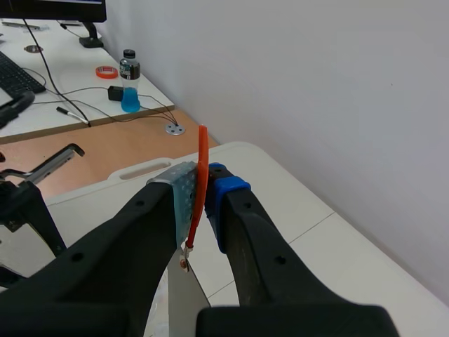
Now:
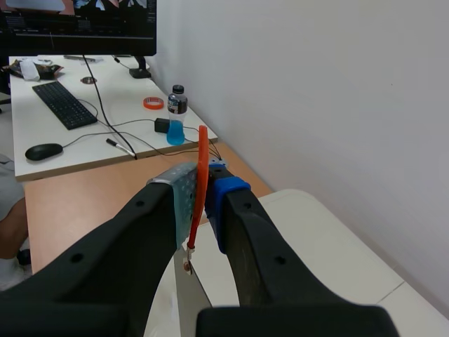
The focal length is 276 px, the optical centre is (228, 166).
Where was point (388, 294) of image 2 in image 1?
[319, 222]
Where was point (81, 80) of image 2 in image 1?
[25, 48]
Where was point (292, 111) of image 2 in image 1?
[241, 71]
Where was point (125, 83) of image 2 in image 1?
[76, 53]
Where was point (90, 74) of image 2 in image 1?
[34, 42]
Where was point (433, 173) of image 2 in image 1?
[359, 119]
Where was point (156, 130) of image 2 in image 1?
[110, 98]
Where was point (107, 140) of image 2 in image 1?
[58, 108]
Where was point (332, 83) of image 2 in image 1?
[274, 41]
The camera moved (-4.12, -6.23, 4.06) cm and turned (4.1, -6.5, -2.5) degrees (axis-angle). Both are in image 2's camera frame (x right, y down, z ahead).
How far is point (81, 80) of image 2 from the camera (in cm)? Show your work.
Match in image 1: (25, 48)
Lens distortion: small
With the camera's turn undone = (25, 48) rotated by (-4.1, 6.5, 2.5) degrees = (79, 71)
Parallax in y = 71 − 80 = -9 px, too small to triangulate
Estimated depth ≈ 135.7 cm
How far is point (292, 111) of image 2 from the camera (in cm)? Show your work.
Match in image 1: (241, 71)
Lens distortion: small
With the camera's turn undone = (241, 71) rotated by (-4.1, 6.5, 2.5) degrees = (276, 93)
Parallax in y = 93 − 111 = -18 px
Pixels from centre = 93 − 166 = -73 px
Depth = (focal length × move down − pixels from centre × move ahead) ÷ parallax = (276 × (-6.23) − (-73) × 4.06) ÷ (-18) = (-1719.48 − (-296.38)) ÷ (-18) = -1423.1 ÷ (-18) = 79.1 cm
